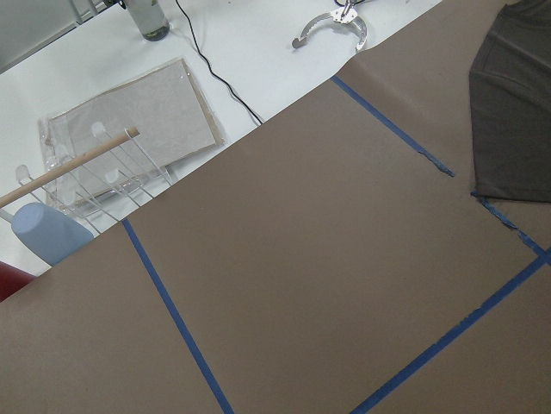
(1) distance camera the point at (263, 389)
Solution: 46.3 cm.
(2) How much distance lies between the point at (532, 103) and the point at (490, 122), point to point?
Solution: 6.7 cm.
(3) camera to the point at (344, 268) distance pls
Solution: 50.9 cm.
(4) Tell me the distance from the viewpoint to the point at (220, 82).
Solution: 84.7 cm.
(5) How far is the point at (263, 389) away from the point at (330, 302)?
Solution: 12.8 cm.
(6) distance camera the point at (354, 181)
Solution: 56.2 cm.
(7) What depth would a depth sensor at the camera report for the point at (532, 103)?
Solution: 56.5 cm.
